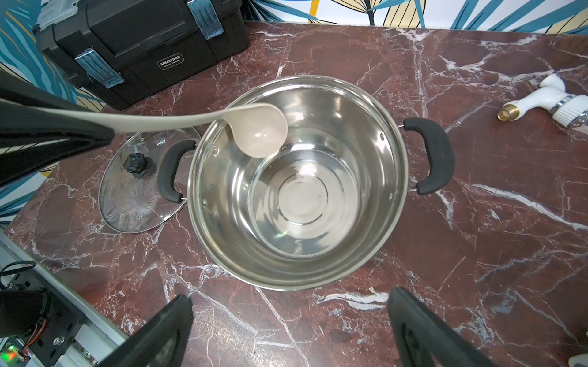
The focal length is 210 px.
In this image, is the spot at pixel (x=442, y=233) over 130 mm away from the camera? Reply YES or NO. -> YES
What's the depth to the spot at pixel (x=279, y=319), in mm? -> 289 mm
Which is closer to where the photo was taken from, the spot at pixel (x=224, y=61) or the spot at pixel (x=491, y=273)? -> The spot at pixel (x=491, y=273)
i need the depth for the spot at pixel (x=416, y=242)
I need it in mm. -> 291 mm
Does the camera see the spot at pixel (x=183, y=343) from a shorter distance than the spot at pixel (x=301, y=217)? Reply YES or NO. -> YES
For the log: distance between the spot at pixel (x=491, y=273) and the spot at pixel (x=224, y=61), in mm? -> 646 mm
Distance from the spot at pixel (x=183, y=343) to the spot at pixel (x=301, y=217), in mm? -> 258 mm
